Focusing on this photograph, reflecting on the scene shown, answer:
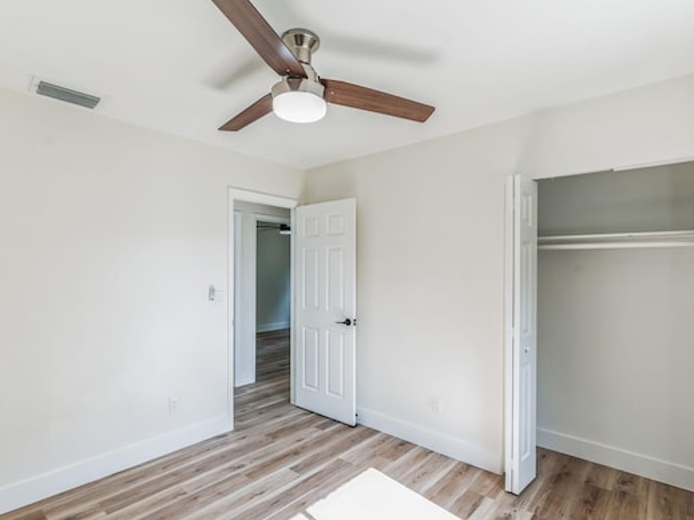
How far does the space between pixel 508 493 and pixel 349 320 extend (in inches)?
68.8

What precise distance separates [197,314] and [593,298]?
3.18 m

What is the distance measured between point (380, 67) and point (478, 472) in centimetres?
276

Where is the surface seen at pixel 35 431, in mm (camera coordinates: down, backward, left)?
(1079, -2364, 1964)

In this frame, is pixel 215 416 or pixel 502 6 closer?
pixel 502 6

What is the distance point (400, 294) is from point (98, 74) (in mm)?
2596

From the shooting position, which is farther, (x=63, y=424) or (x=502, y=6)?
(x=63, y=424)

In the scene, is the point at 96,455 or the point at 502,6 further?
the point at 96,455

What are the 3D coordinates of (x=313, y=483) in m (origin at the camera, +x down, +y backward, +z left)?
(1.53, -2.59, 0.23)

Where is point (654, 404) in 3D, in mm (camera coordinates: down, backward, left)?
(1026, -2723, -2182)

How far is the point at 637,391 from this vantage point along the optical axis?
279 centimetres

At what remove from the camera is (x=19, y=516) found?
220 centimetres

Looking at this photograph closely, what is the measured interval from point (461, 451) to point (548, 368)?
1.00 meters

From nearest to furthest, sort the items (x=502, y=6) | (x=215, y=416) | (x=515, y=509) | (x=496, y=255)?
(x=502, y=6) < (x=515, y=509) < (x=496, y=255) < (x=215, y=416)

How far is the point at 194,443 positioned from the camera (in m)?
3.14

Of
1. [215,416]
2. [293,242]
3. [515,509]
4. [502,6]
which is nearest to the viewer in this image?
[502,6]

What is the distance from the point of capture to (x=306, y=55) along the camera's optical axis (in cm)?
177

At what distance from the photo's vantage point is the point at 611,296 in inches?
114

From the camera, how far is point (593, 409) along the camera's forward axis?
2.95 metres

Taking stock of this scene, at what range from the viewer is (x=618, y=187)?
2.91 metres

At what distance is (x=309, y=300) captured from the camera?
3.88 metres

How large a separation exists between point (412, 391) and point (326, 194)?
2.07m

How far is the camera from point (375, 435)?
11.0 feet
